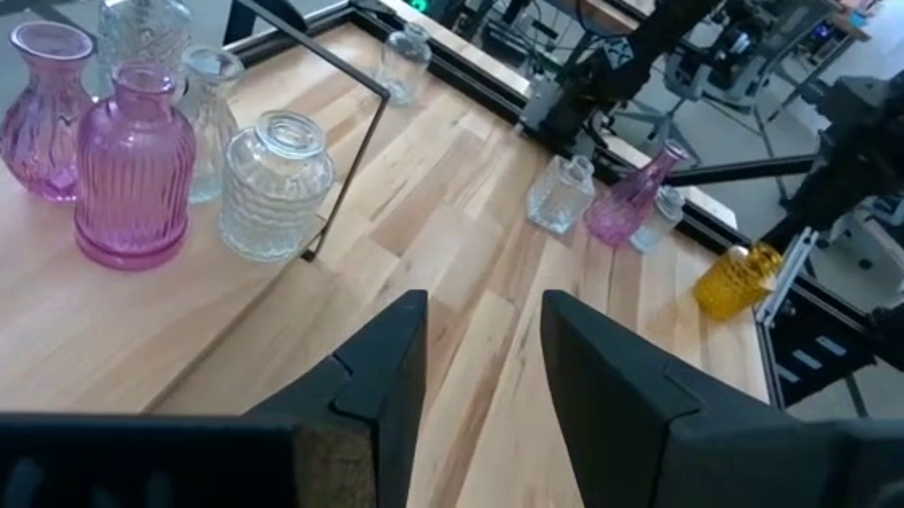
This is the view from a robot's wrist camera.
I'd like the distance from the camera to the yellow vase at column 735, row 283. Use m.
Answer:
0.655 m
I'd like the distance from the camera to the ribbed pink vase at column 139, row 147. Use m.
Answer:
0.284 m
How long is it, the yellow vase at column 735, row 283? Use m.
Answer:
0.111 m
